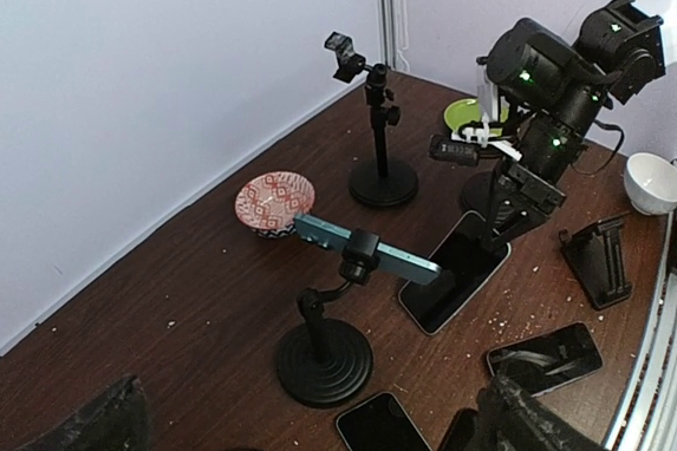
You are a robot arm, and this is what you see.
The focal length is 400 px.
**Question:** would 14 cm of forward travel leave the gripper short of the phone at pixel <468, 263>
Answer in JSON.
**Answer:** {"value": true}

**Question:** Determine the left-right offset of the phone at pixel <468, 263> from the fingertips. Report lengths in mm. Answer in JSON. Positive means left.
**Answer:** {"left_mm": -197}

